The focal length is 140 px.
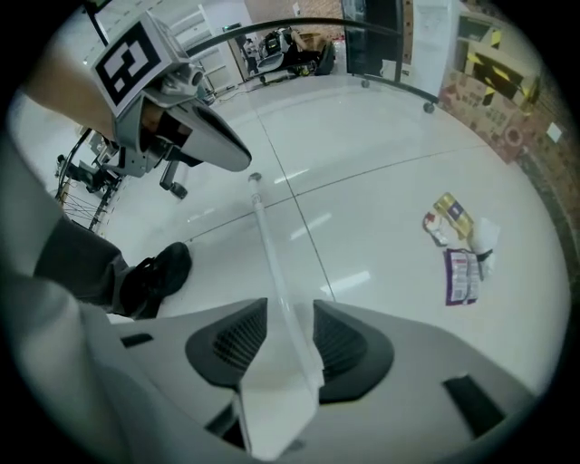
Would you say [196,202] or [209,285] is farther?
[196,202]

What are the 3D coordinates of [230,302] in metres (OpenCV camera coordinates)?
(-0.106, 0.135, 0.219)

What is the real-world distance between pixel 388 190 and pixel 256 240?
11.42 inches

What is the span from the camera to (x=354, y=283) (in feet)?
0.617

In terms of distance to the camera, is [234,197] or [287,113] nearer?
[234,197]

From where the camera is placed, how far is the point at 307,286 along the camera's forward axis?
20.2 centimetres

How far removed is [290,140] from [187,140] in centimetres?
37.4

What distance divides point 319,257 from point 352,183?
0.574 feet

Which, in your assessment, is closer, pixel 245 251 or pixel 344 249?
pixel 344 249

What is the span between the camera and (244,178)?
35.5cm

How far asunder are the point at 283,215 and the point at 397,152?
13.96 inches

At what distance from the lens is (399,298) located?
0.527 ft

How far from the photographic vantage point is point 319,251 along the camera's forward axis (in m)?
0.222

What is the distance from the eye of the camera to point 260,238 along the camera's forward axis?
26.0 centimetres

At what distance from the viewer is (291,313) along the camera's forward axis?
7.46 inches

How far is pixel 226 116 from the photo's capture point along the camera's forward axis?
74.2 cm

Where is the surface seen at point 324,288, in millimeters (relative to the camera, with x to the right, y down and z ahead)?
(55, 93, 195)

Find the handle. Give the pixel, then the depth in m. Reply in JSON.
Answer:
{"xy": [267, 246], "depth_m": 0.247}
